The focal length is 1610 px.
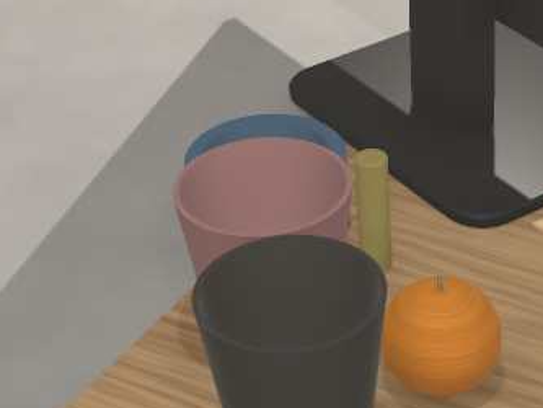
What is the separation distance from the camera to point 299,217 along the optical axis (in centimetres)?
86.1

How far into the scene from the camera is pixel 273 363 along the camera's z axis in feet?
2.289

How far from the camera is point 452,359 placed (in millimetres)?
787

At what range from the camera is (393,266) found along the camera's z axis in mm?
917

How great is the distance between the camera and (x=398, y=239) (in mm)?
939

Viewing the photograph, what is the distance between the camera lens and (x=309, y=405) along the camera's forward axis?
716mm

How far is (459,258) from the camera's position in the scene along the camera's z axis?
91.9cm

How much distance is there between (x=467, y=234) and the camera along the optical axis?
0.938 meters

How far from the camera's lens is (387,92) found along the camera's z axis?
41.75 inches
